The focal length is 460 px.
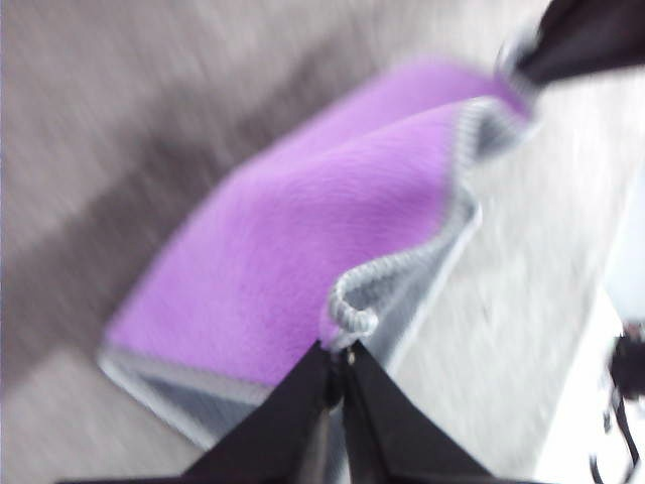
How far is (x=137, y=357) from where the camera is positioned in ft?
0.56

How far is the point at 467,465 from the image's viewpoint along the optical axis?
2.77 inches

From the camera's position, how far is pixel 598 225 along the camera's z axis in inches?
18.19

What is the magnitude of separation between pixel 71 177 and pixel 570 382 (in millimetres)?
400

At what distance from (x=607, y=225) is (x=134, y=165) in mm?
466

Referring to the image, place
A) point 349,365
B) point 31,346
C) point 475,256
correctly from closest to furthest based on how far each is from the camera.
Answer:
point 349,365, point 31,346, point 475,256

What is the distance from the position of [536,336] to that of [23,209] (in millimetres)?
348

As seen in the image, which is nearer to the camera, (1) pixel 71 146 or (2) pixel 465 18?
(1) pixel 71 146

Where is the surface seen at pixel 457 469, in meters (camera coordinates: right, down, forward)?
(0.018, 0.034, 0.069)

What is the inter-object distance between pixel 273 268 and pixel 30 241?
0.08 meters

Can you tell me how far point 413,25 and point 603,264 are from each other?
31.1cm

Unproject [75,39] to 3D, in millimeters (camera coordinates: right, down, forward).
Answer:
(-100, -77, 176)

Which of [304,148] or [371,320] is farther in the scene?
[304,148]

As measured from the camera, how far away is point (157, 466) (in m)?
0.18

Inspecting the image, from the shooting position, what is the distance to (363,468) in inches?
3.29

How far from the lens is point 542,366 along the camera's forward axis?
0.37 meters

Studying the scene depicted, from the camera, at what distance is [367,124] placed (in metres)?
0.23

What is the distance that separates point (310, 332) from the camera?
15.9 centimetres

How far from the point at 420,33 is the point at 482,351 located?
22.2cm

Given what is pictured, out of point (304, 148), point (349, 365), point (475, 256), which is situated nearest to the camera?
point (349, 365)

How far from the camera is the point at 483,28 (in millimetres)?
365

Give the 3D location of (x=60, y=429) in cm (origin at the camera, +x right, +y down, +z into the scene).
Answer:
(-9.5, 6.5, 15.9)

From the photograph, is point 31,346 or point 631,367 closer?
point 31,346
